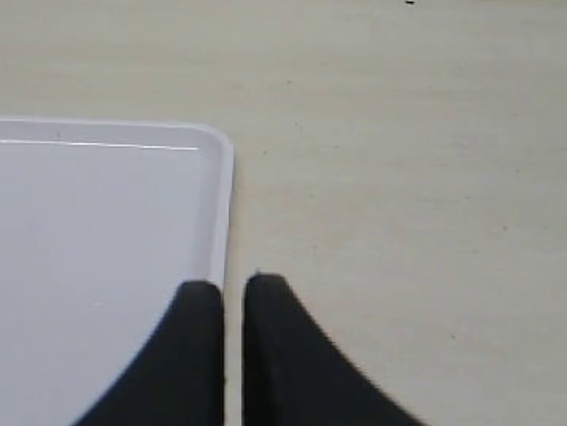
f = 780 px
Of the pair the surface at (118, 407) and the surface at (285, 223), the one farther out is the surface at (285, 223).
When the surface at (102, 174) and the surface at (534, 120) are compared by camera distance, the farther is the surface at (534, 120).
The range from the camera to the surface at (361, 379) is 8.7 cm.
